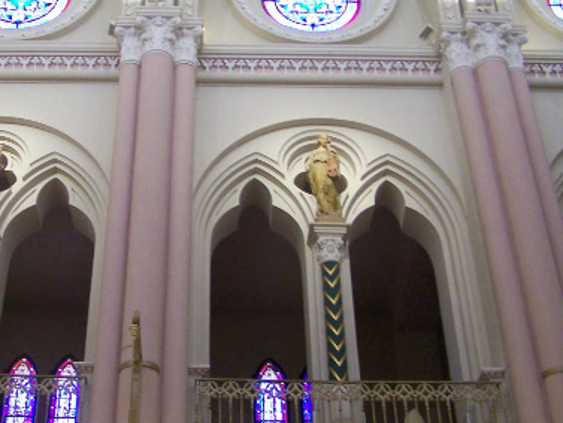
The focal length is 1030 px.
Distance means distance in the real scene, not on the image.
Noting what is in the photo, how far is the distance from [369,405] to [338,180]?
261cm

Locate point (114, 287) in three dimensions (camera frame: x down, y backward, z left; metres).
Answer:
(0.78, -10.42, 1.70)

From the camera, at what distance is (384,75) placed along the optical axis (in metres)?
13.3

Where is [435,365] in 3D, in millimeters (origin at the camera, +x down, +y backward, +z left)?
(2540, -17668, -2520)

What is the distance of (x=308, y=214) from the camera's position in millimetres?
12251

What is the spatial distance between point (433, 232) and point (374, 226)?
12.3 ft

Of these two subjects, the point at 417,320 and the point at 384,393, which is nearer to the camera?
the point at 384,393

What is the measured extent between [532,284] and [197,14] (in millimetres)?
5864

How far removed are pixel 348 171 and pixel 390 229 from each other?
11.7 ft

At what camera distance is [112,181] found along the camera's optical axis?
1132cm

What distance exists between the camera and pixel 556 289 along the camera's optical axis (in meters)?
10.6

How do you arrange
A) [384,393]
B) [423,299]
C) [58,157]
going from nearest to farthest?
1. [384,393]
2. [58,157]
3. [423,299]

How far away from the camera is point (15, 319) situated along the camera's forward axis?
1725 centimetres

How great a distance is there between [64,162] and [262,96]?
2625 mm

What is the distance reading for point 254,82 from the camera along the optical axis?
517 inches

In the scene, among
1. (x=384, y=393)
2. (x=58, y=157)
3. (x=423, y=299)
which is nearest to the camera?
(x=384, y=393)

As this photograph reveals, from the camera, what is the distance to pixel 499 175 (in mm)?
11682

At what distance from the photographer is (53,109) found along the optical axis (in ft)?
41.7

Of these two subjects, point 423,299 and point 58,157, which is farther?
point 423,299

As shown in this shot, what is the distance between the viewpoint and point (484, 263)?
11437 millimetres

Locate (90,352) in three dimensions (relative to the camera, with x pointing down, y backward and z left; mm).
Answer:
(1472, -10724, 1998)

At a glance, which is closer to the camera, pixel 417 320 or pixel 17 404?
pixel 17 404

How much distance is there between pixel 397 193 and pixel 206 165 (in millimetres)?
2319
